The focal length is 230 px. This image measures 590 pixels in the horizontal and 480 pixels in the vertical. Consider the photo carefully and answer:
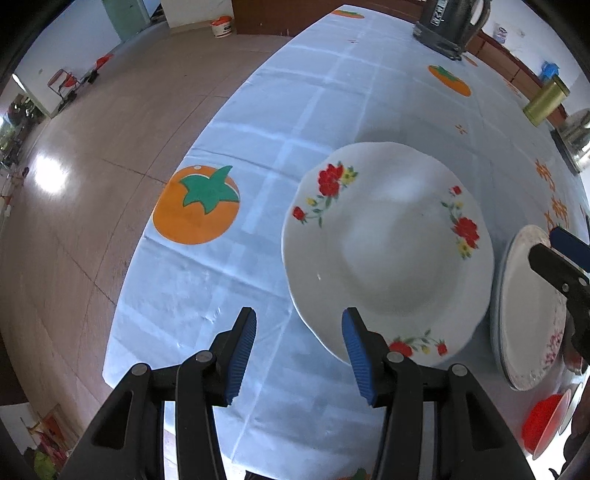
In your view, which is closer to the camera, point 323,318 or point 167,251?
point 323,318

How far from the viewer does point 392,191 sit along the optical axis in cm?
17.7

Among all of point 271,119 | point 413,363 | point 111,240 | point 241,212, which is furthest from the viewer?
point 111,240

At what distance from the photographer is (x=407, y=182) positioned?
172 mm

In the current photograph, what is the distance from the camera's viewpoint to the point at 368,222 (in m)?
0.175

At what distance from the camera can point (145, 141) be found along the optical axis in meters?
1.203

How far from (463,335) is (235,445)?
20.6 cm

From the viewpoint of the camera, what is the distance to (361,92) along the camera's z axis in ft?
0.714

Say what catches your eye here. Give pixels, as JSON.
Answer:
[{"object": "red bowl", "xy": [546, 417]}]

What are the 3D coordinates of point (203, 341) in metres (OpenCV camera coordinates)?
(-0.074, 0.069, 0.159)

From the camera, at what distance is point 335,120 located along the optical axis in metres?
0.205

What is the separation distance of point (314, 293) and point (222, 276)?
0.075m

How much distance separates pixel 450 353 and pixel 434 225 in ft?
0.357

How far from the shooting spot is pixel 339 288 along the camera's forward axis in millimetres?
159

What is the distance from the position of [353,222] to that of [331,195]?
0.029 meters

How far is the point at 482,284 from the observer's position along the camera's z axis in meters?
0.141

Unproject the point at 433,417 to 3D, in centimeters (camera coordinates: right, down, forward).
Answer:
(12.5, 15.0, 14.0)

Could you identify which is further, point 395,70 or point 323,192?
point 395,70
